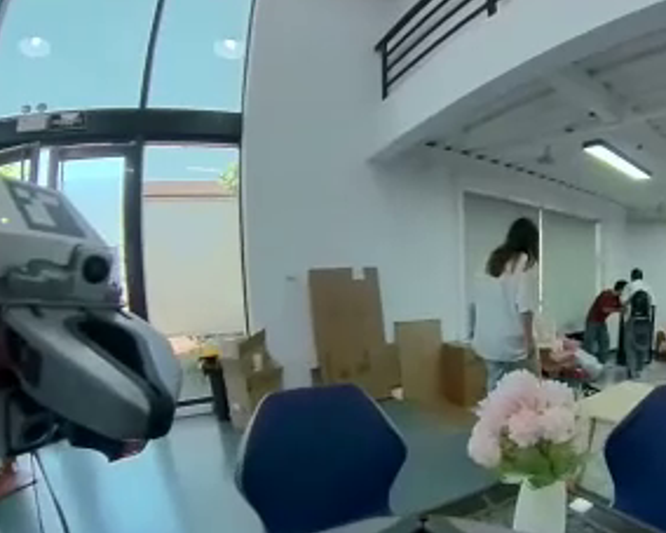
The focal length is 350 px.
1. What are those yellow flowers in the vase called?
The flowers are pink, not yellow; possibly peonies.
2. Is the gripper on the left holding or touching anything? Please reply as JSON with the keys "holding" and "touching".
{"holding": null, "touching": null}
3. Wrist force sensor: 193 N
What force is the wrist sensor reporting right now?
The wrist force sensor is reporting 193 N.
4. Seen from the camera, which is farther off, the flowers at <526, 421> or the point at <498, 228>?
the point at <498, 228>
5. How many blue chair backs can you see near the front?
There are two blue chair backs.
